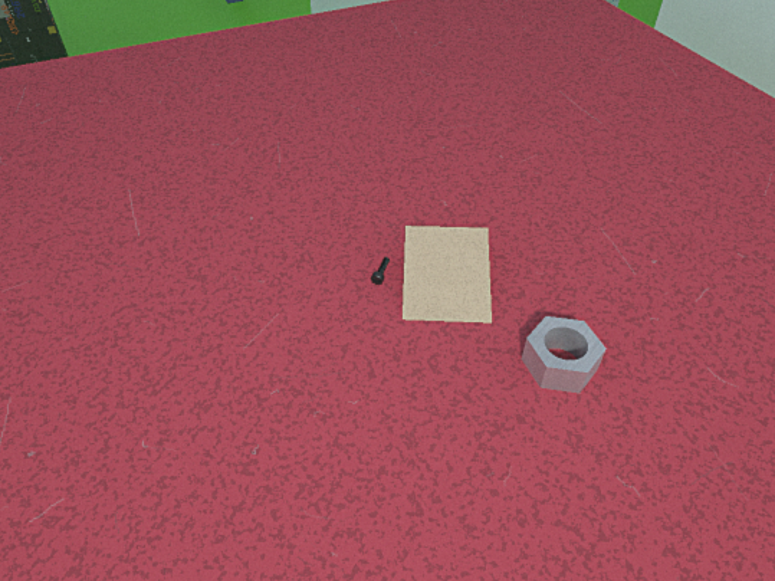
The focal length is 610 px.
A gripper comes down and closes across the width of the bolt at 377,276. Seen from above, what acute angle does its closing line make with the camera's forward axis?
72 degrees.
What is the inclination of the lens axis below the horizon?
46 degrees.
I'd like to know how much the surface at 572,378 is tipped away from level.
89 degrees.
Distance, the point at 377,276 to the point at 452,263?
43 mm.
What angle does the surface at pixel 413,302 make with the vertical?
74 degrees.
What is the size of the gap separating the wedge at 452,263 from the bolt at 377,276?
9 mm.
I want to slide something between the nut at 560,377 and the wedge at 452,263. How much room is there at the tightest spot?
25 mm.
